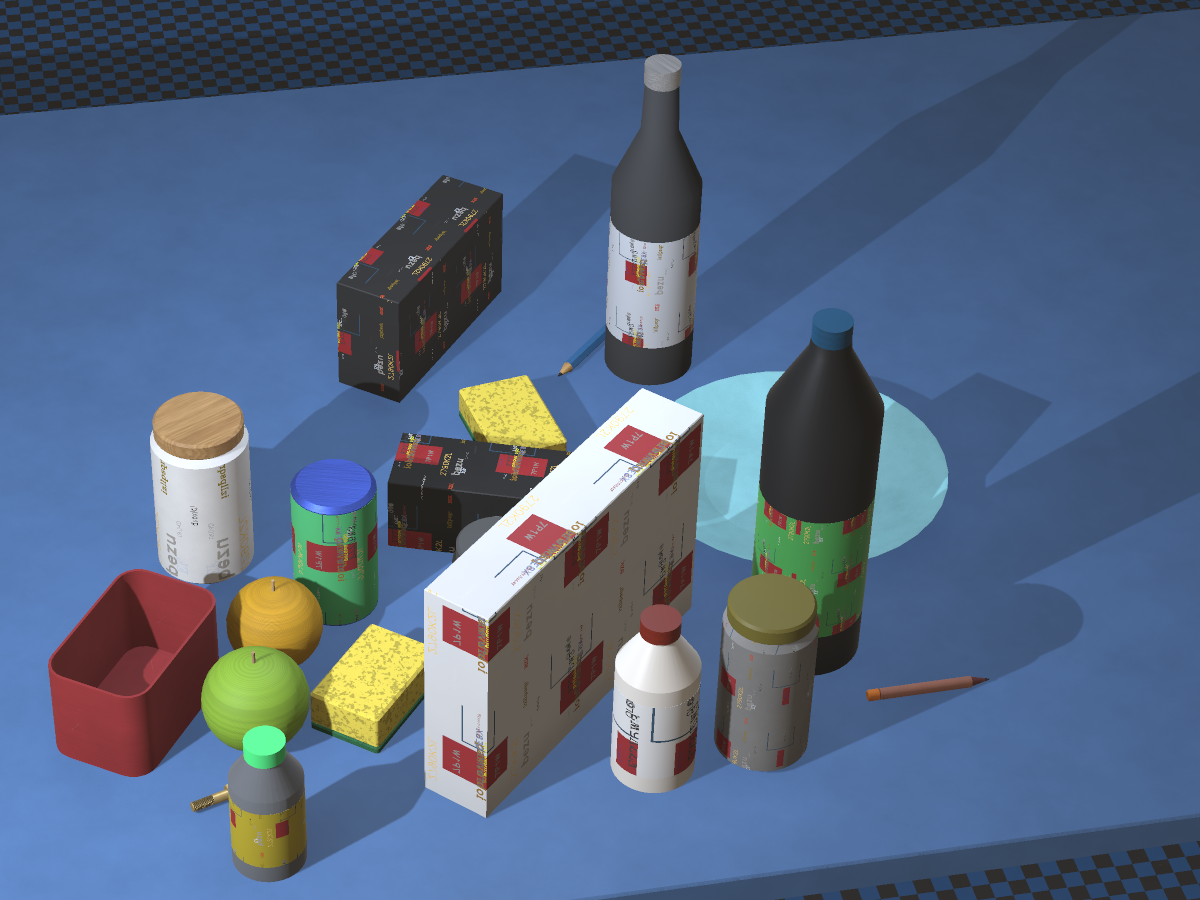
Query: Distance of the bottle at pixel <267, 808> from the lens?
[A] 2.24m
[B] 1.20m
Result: A
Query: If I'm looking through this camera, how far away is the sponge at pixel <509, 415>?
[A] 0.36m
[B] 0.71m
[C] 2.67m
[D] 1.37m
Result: C
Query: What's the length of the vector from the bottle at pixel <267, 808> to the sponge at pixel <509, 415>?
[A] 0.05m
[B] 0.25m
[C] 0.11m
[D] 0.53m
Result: D
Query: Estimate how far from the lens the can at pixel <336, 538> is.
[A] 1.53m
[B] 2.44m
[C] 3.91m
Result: B
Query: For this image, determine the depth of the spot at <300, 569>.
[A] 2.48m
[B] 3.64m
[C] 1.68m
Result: A
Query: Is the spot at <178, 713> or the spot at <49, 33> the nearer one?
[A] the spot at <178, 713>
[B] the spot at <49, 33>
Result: A
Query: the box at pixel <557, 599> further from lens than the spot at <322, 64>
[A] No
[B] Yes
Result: A
